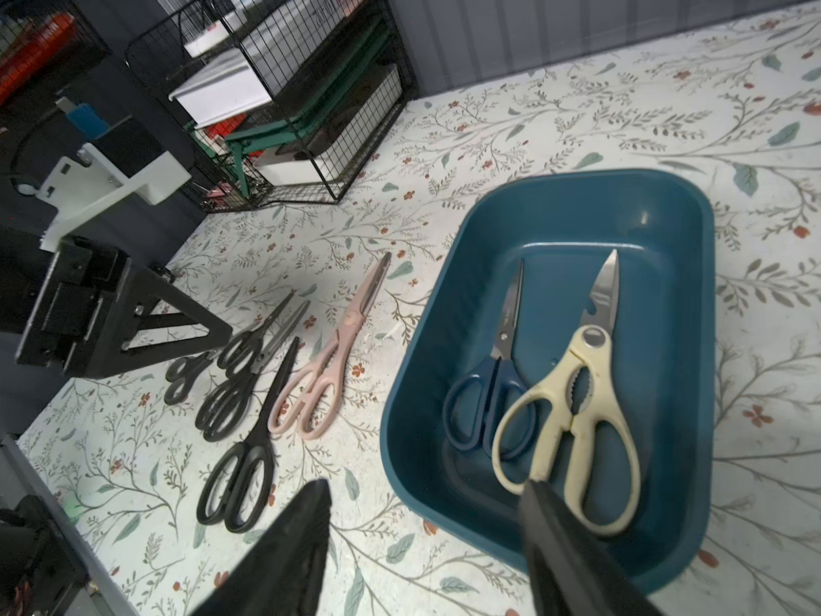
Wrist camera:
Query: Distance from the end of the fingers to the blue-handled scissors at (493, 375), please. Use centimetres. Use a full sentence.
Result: The distance from the fingertips to the blue-handled scissors at (493, 375) is 17.8 cm.
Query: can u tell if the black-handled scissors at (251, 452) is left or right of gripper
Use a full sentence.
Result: To grasp the black-handled scissors at (251, 452), the jaws have to slide left.
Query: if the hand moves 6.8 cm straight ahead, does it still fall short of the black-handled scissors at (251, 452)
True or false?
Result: true
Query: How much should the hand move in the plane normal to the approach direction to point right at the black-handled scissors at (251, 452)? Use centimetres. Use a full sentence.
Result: In the gripper's frame, pointing the fingers straight at the black-handled scissors at (251, 452) calls for a shift of 17.0 cm left and 17.7 cm down.
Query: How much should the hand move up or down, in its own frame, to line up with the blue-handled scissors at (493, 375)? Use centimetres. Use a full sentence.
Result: In the gripper's own frame, the vertical correction needed to align with the blue-handled scissors at (493, 375) is 7.9 cm down.
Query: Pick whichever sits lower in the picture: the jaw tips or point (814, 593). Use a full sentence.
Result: Point (814, 593) is lower in the picture.
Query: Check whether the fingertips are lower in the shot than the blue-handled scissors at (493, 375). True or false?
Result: True.
